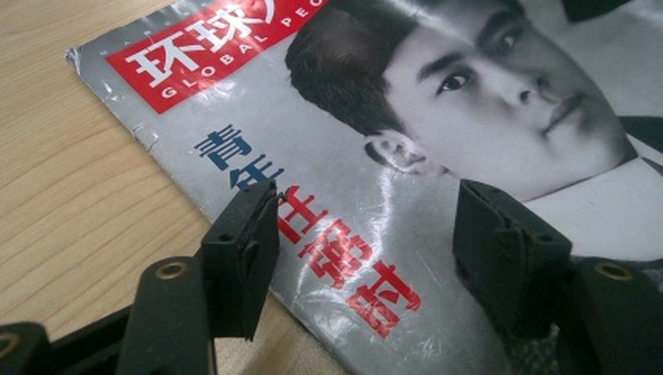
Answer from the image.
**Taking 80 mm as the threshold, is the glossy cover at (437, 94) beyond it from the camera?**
Yes

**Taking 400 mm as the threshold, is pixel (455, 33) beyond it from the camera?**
No

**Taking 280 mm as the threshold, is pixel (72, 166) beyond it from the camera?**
No

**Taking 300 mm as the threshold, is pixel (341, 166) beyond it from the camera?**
No

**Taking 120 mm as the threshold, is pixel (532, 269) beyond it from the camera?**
No

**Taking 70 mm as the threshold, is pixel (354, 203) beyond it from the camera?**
Yes

